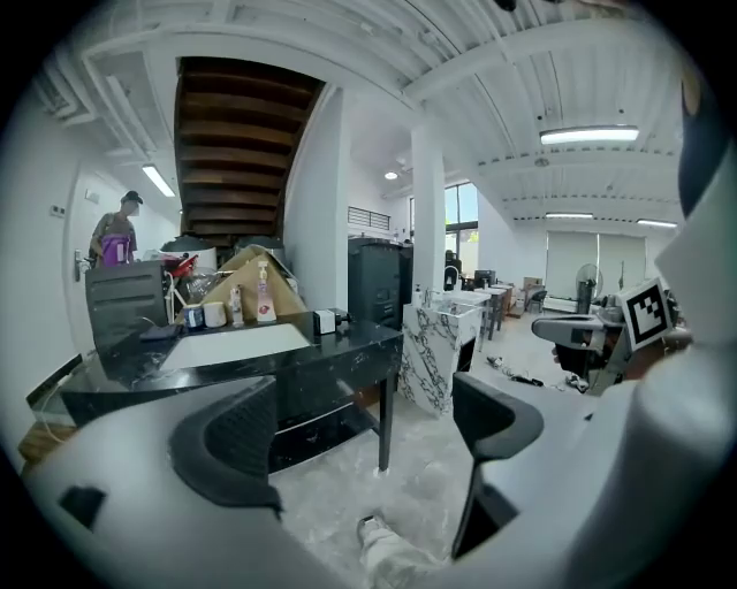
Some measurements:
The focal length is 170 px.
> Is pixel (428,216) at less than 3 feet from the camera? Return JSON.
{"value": false}
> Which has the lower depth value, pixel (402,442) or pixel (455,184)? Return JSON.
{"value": "pixel (402,442)"}
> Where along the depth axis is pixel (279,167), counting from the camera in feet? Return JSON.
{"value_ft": 5.0}
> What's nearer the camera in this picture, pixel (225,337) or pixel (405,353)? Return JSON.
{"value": "pixel (225,337)"}
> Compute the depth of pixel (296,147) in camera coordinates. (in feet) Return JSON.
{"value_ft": 4.6}
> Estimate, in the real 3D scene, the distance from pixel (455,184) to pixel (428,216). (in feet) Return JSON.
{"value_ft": 20.1}
